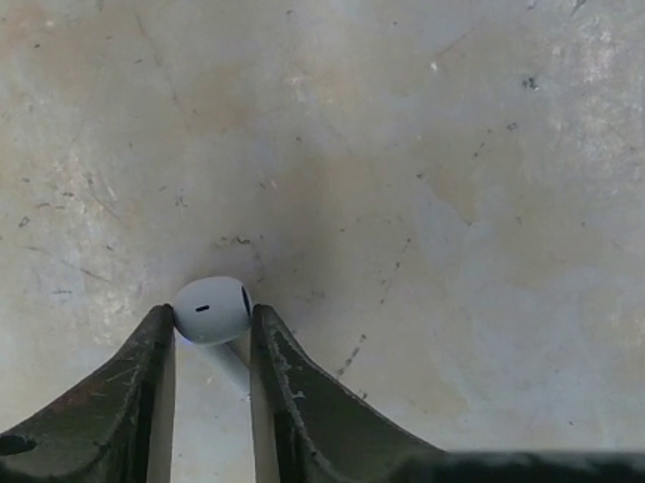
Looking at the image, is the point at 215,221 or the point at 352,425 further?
the point at 215,221

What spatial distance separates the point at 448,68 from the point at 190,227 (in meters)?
0.065

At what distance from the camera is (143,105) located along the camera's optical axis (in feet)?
0.458

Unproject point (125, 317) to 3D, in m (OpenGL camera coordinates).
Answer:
(-0.049, -0.019, -0.155)

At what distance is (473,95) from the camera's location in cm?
13.4

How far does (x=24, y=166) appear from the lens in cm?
14.6

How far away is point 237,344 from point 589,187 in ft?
0.275

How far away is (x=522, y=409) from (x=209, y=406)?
7.3cm

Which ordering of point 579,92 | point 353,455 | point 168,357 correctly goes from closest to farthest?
point 353,455, point 168,357, point 579,92

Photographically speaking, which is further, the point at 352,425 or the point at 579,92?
the point at 579,92

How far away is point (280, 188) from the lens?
0.143 meters

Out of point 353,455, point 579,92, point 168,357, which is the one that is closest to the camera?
point 353,455

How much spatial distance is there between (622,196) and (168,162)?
0.312 ft

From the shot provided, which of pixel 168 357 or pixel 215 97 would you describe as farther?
pixel 215 97

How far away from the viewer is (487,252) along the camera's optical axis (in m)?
0.143

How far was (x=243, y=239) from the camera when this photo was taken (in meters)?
0.146

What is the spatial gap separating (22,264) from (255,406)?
69 mm

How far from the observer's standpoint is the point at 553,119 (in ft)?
0.440

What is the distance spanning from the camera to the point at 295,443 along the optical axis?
7.6cm

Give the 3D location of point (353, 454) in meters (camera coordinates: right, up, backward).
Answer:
(0.003, -0.023, -0.072)

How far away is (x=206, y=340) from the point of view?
0.150 m

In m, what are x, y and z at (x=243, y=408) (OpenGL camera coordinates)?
(-0.020, -0.041, -0.158)

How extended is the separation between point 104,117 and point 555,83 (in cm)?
9.5
